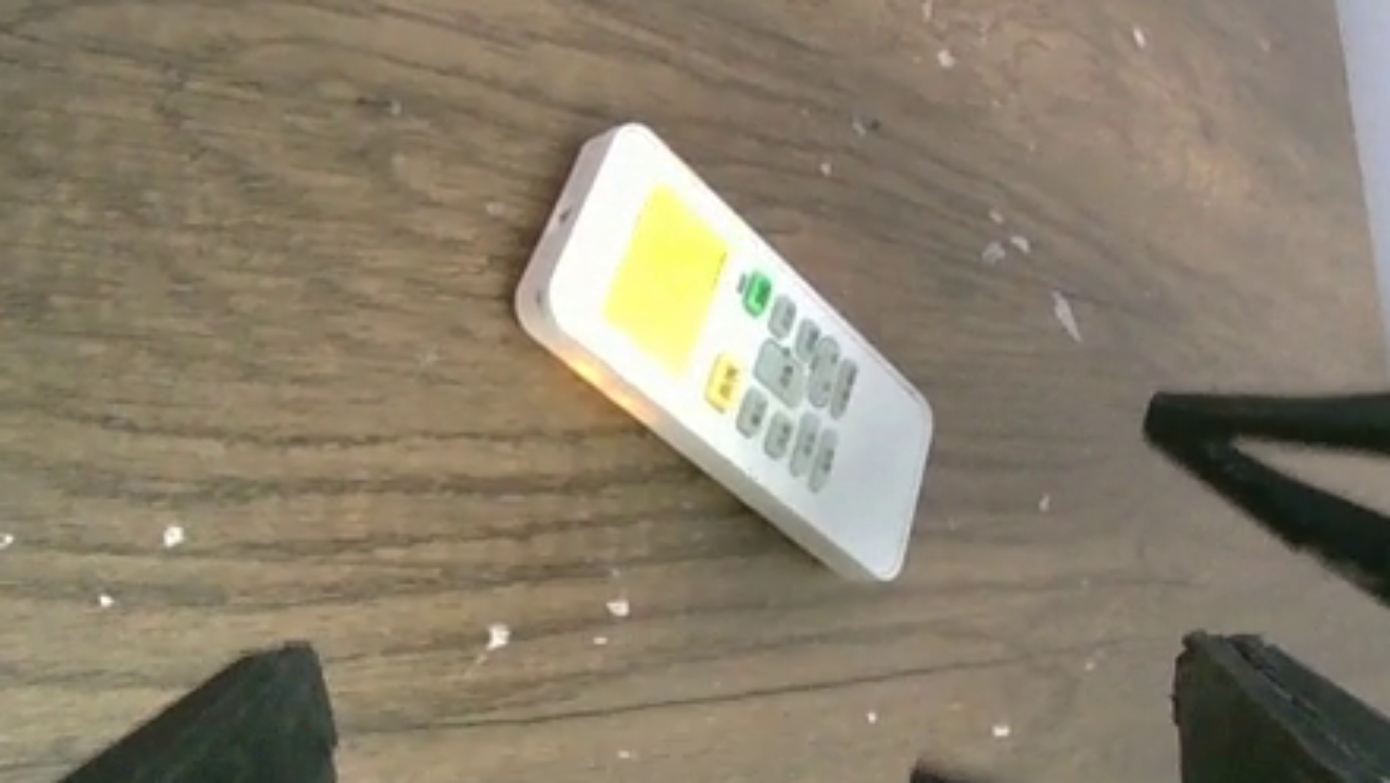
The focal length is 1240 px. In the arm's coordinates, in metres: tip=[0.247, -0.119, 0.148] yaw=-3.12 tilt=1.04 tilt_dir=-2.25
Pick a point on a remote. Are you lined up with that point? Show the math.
Remote: pixel (658, 298)
Where the gripper would land, going straight down: (68, 676)
Gap right in the image ≈ 0.107 m
Gap up in the image ≈ 0.077 m
Image right, in the arm's axes = (cos(yaw), sin(yaw)) = (cos(-3.12), sin(-3.12)) = (-1.000, -0.022)
Image up, in the arm's axes = (-sin(yaw), cos(yaw)) = (0.022, -1.000)
Move = gap right * image right + gap up * image up = 0.107 * (-1.000, -0.022) + 0.077 * (0.022, -1.000) = (-0.105, -0.079) m
Target = tip + move = (0.247, -0.119) + (-0.105, -0.079) = (0.142, -0.198) m
Distance to move = sqrt((-0.105)^2 + (-0.079)^2) = 0.131 m
Lined up (within 0.02 m)? 0.131 >= 0.02, so no
